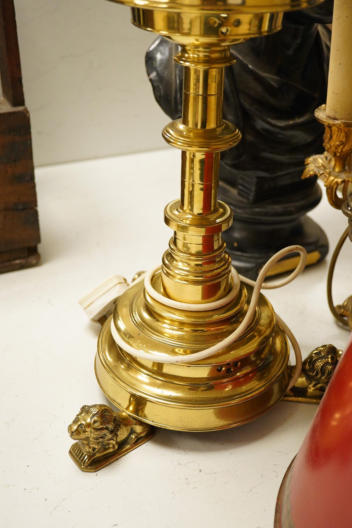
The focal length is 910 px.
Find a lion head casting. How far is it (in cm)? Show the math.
Pixel: (95, 428)
Opposite edges: (79, 443), (113, 411)
Span in the image = √((113 - 79)² + (443 - 411)²) = 47 px
Actual span ≈ 4.4 cm
Distance from the camera = focal length × actual span / span in the image = 910 × 4.4 / 47 = 85.2 cm
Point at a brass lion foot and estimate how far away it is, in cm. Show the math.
Pixel: (104, 436)
Opposite edges: (70, 446), (150, 425)
Span in the image = √((150 - 70)² + (446 - 425)²) = 83 px
Actual span ≈ 7.7 cm
Distance from the camera = focal length × actual span / span in the image = 910 × 7.7 / 83 = 84.4 cm
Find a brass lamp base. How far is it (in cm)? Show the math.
Pixel: (200, 380)
Opposite edges: (97, 354), (290, 371)
Span in the image = √((290 - 97)² + (371 - 354)²) = 194 px
Actual span ≈ 18.6 cm
Distance from the camera = focal length × actual span / span in the image = 910 × 18.6 / 194 = 87.2 cm
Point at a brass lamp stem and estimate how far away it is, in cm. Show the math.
Pixel: (199, 182)
Opposite edges: (195, 300), (206, 47)
Span in the image = √((206 - 195)² + (300 - 47)²) = 253 px
Actual span ≈ 23.9 cm
Distance from the camera = focal length × actual span / span in the image = 910 × 23.9 / 253 = 86.0 cm
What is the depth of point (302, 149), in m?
1.056
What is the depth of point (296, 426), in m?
0.902
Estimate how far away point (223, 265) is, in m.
0.883
